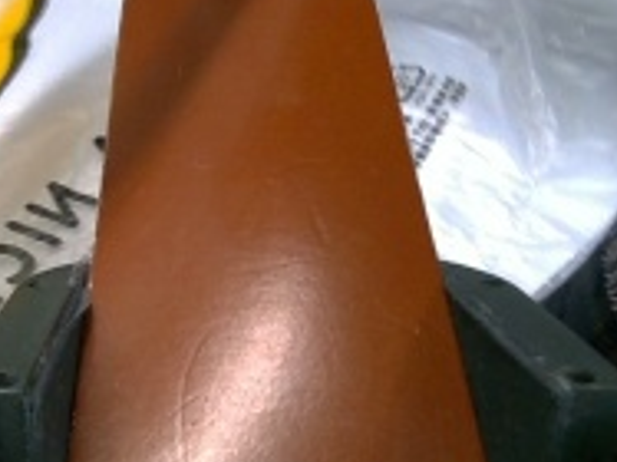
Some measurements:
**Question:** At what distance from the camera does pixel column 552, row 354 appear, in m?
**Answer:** 0.081m.

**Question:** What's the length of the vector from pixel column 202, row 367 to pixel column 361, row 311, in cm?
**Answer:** 2.2cm.

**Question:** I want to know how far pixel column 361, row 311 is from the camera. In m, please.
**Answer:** 0.094m.

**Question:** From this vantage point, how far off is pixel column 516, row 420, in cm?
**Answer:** 8.1cm.

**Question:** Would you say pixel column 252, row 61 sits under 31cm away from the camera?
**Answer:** Yes.

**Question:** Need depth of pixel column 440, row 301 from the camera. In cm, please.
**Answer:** 9.7cm.

